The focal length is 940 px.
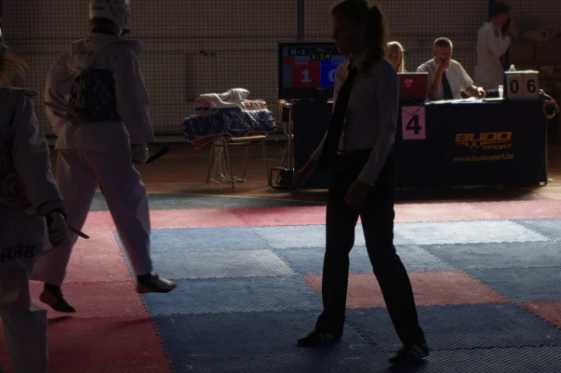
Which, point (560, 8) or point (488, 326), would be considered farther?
point (560, 8)

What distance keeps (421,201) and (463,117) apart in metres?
1.08

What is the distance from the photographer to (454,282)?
5.73 meters

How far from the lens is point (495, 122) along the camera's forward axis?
975 centimetres

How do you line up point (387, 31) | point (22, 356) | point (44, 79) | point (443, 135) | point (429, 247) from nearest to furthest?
point (22, 356) < point (387, 31) < point (429, 247) < point (443, 135) < point (44, 79)

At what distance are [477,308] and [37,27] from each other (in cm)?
1009

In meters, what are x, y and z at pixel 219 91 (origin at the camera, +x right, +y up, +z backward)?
(-0.93, 1.44, -14.28)

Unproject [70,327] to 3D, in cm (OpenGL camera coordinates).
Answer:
(-107, -72, -477)

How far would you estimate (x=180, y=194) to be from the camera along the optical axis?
9.65 meters

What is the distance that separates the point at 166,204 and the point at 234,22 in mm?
5839

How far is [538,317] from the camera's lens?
4.94 m

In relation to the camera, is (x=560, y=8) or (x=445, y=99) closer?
(x=445, y=99)

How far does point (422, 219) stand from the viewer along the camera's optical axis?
802 centimetres

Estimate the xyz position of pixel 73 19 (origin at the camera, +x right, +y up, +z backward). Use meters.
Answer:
(-3.03, 2.44, -13.68)

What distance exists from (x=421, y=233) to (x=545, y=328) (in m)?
2.62

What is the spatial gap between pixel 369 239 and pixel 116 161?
1.49 meters

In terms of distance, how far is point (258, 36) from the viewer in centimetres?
1432

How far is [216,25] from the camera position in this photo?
1417 cm

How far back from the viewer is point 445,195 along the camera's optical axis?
31.2 ft

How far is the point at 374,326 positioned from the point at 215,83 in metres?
9.86

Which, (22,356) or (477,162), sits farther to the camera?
(477,162)

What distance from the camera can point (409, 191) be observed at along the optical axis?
32.3ft

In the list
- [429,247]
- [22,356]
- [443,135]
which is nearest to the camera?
[22,356]
